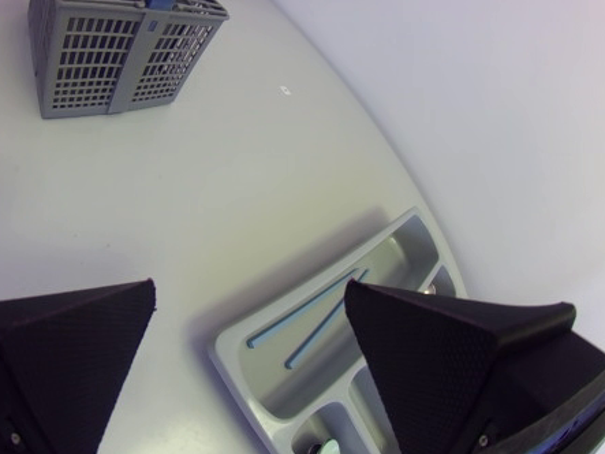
**Question:** Which one is deeper in the image, the surface at column 404, row 339 or the surface at column 236, row 328?
**Answer:** surface at column 236, row 328

**Question:** Along the camera's viewing axis, how much farther is the surface at column 505, row 263 than the surface at column 251, row 156 in cm? Just the number.
**Answer:** 25

**Question:** Who's farther from the camera here, the surface at column 421, row 56 or the surface at column 373, row 96?
**Answer:** surface at column 373, row 96

**Question:** Measure how far the surface at column 78, row 138 and the surface at column 421, row 56 are from each other. (Unit: cm) Just the number.
**Answer:** 65

**Question:** Give the depth of the surface at column 78, row 138 relative to the camera. (Unit: cm) Just the number.
**Answer:** 20

